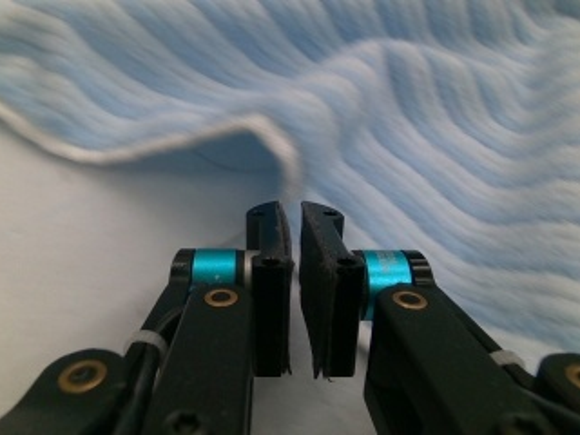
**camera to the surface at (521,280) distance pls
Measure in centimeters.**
Maybe 13.4 cm.

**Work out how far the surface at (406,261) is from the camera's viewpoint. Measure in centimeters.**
8.2 cm or so.

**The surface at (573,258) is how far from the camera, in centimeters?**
14.0 cm from the camera.

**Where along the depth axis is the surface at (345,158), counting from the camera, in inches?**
About 5.2 in from the camera.

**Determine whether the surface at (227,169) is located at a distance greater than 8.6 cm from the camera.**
Yes

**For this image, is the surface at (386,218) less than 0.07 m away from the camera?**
No

